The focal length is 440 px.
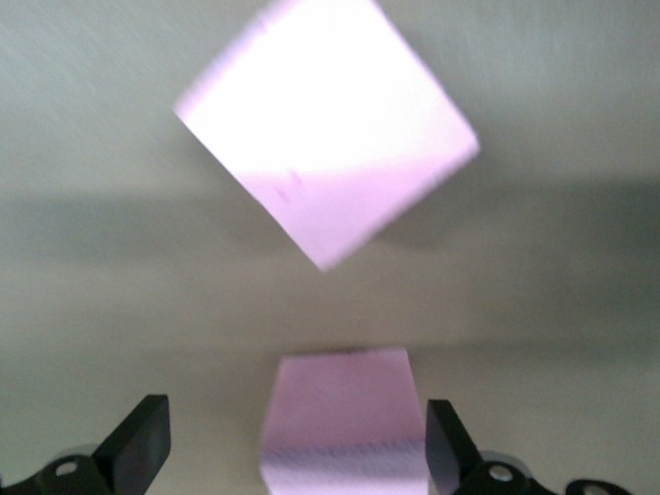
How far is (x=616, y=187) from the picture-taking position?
18.0 cm

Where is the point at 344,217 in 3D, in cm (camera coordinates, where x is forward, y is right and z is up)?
(12.6, 0.4, 0.9)

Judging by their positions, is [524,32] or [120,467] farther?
[524,32]

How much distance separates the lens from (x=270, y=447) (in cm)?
15.0

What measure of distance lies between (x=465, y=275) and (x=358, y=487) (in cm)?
9.7

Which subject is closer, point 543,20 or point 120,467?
point 120,467

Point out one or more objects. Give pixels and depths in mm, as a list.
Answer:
- pink block (345,426): 158 mm

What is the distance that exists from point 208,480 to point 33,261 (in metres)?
0.143

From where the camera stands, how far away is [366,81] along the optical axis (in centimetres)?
11.6

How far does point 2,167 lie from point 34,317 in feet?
0.235

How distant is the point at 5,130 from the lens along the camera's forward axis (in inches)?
7.24

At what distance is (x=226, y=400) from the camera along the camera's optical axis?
216 mm

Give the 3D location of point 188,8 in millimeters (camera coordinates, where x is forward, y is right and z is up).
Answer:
(168, -54, 92)

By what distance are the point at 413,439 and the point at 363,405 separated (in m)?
0.025

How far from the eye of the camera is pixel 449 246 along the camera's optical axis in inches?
7.46

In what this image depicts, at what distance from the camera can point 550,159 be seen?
0.583 feet

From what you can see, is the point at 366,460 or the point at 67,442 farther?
the point at 67,442

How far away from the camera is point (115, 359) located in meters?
0.212
